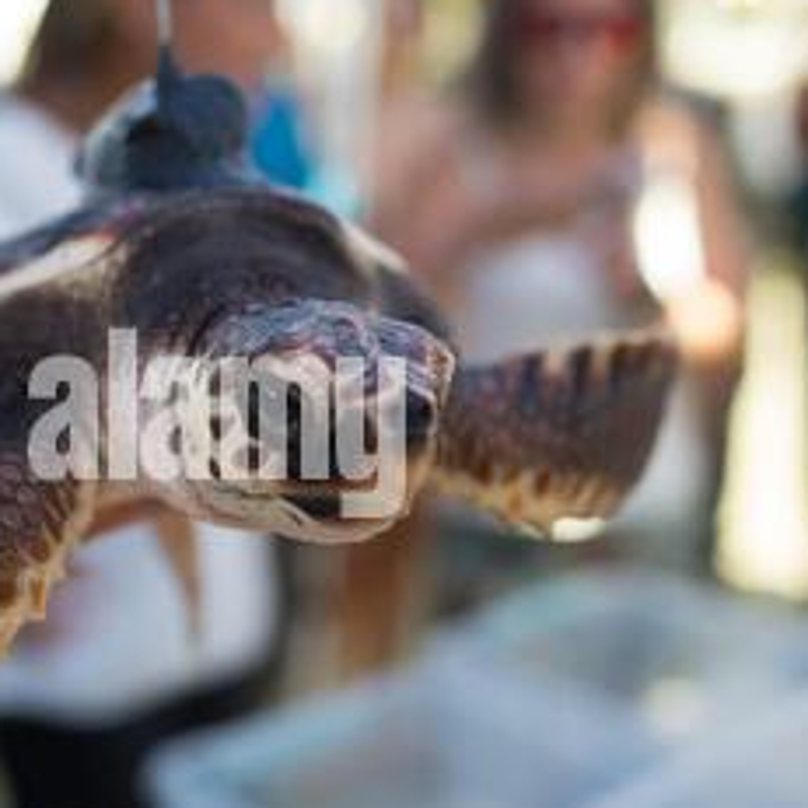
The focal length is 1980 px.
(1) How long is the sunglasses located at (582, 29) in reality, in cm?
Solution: Roughly 13.9 cm.
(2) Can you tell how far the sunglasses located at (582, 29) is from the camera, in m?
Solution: Roughly 2.123 m.
